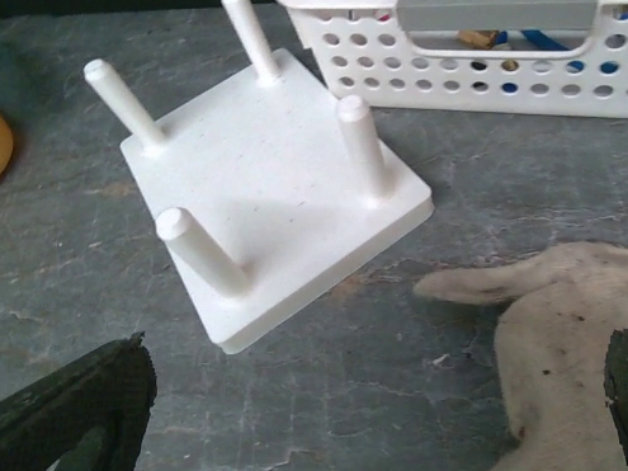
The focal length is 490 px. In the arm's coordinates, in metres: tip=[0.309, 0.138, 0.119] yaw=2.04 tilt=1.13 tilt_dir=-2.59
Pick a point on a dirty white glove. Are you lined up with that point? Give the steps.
Dirty white glove: pixel (580, 292)
Going straight down, the gripper lands at: (420, 456)
Gap right in the picture ≈ 0.063 m
Gap up in the picture ≈ 0.044 m
Picture right, in the arm's axes = (cos(yaw), sin(yaw)) = (cos(2.04), sin(2.04)) = (-0.452, 0.892)
Picture up, in the arm's axes = (-sin(yaw), cos(yaw)) = (-0.892, -0.452)
Move = gap right * picture right + gap up * picture up = 0.063 * (-0.452, 0.892) + 0.044 * (-0.892, -0.452) = (-0.068, 0.036) m
Target = tip + move = (0.309, 0.138) + (-0.068, 0.036) = (0.241, 0.174) m
Distance to move = sqrt((-0.068)^2 + 0.036^2) = 0.077 m
Lined up (within 0.02 m)? 0.077 >= 0.02, so no
